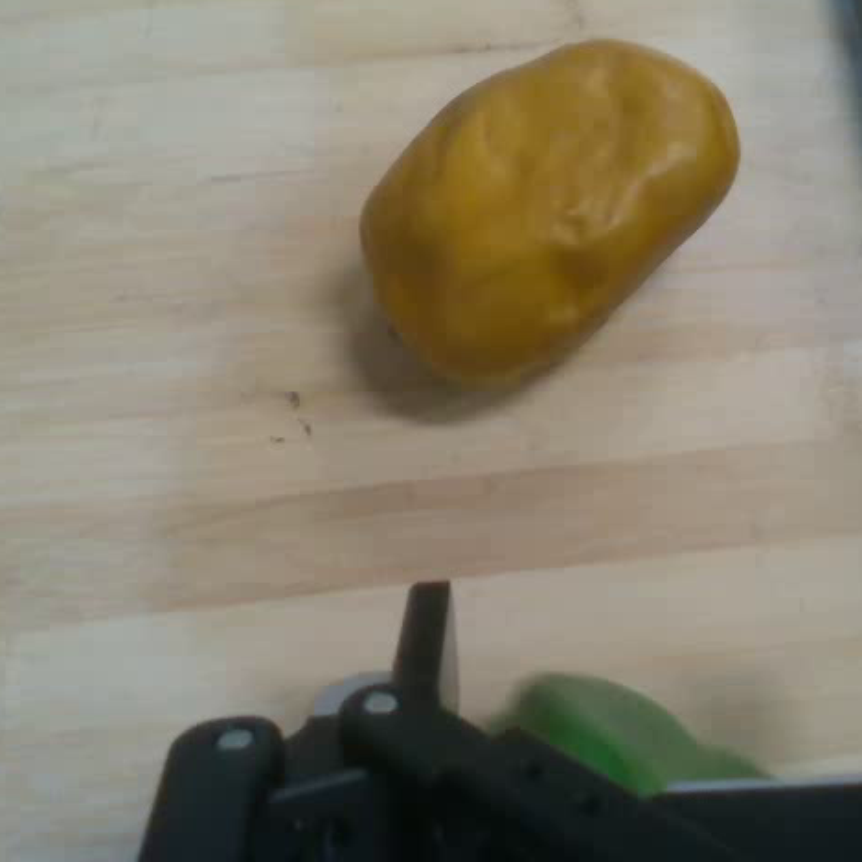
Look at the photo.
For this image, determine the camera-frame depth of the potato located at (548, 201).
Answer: Estimated at 23.1 centimeters.
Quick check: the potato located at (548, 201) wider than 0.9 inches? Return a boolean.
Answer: true
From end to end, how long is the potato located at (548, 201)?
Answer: 8.7 centimeters end to end.
